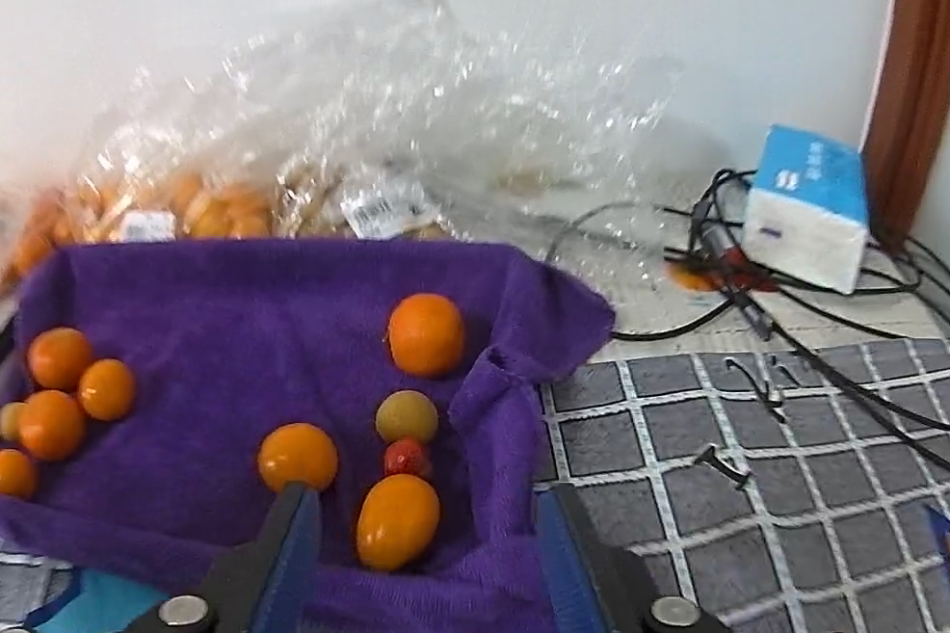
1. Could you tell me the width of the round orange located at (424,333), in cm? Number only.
3.9
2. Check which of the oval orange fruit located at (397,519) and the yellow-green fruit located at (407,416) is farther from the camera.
yellow-green fruit
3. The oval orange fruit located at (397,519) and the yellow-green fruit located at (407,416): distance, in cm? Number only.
5.5
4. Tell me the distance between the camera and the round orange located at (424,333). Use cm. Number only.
28.5
